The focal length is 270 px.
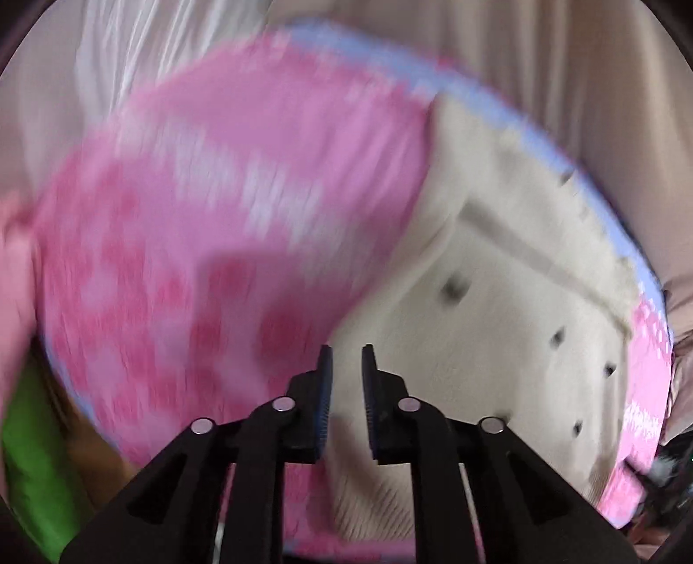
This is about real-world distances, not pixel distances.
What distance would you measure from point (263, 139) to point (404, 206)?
0.15 m

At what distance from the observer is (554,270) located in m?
0.26

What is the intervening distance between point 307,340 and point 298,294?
0.109 feet

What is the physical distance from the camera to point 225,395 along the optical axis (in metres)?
0.15

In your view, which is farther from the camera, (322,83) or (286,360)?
(322,83)

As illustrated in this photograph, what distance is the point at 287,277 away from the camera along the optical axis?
190mm

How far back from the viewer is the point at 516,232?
24.7 cm

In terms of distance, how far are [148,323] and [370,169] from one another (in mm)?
227

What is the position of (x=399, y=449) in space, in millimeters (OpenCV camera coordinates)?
(14, 45, 62)

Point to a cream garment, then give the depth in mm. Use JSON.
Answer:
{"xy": [502, 339], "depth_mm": 207}

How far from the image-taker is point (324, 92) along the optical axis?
27.6 cm

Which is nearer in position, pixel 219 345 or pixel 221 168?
pixel 219 345

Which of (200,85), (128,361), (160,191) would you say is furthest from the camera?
(200,85)

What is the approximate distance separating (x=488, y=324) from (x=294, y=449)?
0.20 m

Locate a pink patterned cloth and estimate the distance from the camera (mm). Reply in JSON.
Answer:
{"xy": [207, 207], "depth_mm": 194}

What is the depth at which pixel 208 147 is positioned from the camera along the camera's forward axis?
0.700 feet

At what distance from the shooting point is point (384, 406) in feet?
0.25

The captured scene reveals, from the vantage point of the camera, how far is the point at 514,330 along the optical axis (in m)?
0.21

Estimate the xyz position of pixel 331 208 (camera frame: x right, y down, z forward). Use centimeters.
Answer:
(-1.2, -6.0, 21.6)

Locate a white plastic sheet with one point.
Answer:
(119, 53)
